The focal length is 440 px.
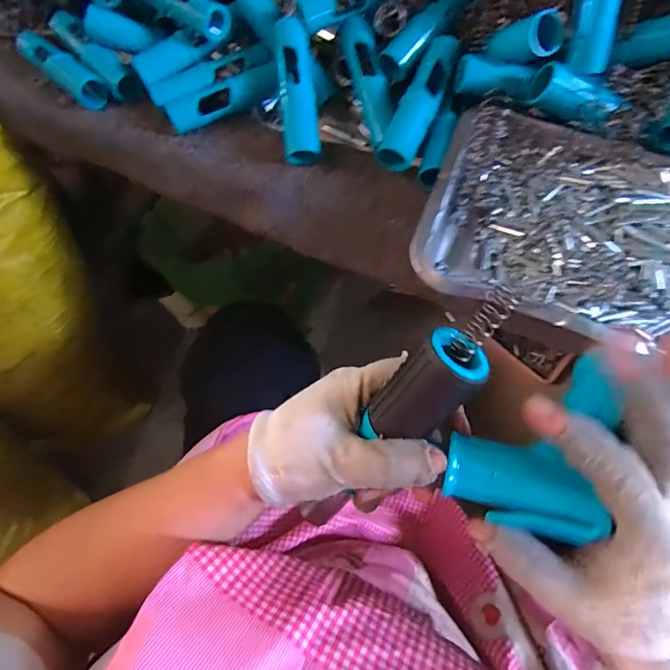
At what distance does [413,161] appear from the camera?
0.37 m

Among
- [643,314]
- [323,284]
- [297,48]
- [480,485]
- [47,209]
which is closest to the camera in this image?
[480,485]

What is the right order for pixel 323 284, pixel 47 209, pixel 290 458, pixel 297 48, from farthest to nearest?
pixel 323 284 > pixel 47 209 > pixel 297 48 > pixel 290 458

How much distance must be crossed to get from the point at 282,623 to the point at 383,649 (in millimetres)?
60

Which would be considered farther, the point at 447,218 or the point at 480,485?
the point at 447,218

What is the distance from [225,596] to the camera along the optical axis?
23.4 cm

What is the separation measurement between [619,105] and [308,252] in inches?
10.82

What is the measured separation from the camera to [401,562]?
1.413 ft

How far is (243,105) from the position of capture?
0.42 metres

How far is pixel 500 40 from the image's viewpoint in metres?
0.36

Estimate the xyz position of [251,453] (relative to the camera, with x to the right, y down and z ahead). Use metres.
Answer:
(-0.046, 0.065, 0.239)

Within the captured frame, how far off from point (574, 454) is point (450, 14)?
396 mm

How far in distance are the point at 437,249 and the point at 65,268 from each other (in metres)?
0.56

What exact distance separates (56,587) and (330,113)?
0.45 metres

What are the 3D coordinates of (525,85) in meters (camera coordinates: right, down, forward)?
(0.152, -0.200, 0.349)

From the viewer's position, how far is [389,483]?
211 millimetres

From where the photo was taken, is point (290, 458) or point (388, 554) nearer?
point (290, 458)

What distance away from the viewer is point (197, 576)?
235 millimetres

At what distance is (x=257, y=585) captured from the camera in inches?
9.78

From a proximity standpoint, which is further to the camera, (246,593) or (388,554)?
(388,554)

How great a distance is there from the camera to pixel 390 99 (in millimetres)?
392

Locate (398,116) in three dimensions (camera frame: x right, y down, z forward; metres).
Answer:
(0.052, -0.182, 0.363)

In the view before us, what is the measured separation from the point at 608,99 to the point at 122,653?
0.47 meters
